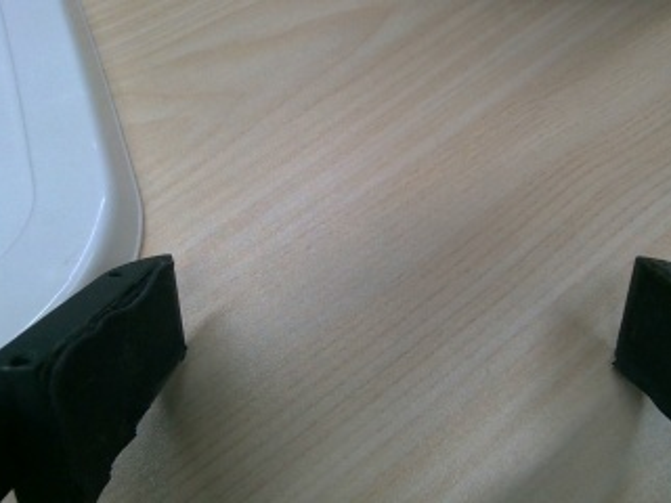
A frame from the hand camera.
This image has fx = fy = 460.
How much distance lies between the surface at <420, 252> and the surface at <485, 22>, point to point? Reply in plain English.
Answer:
~8.5 centimetres
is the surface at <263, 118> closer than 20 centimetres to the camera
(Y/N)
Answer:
Y
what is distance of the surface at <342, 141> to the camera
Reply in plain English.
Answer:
Its depth is about 12.6 centimetres.
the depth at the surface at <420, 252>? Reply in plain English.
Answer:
Approximately 11.0 centimetres.
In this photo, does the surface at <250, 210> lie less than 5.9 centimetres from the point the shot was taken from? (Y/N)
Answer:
N
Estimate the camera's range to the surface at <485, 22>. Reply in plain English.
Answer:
The camera is 14.3 centimetres from the surface at <485, 22>.
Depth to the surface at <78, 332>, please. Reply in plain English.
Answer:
That's 6.5 centimetres.
